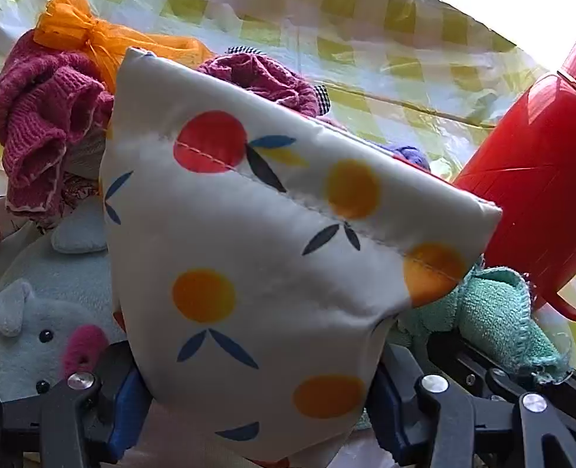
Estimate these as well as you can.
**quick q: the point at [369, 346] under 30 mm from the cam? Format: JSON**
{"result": false}

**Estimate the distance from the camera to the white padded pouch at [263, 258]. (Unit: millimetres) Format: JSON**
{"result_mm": 73}

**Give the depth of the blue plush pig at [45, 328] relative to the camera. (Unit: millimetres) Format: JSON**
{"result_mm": 118}

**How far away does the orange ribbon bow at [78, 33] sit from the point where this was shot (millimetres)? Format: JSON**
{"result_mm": 139}

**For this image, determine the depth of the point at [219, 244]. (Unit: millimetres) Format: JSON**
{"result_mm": 74}

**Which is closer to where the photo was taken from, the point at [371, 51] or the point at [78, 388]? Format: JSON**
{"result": "point at [78, 388]"}

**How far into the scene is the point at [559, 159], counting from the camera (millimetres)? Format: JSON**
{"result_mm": 181}

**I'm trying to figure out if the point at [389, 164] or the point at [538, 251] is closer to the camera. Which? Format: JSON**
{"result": "point at [389, 164]"}

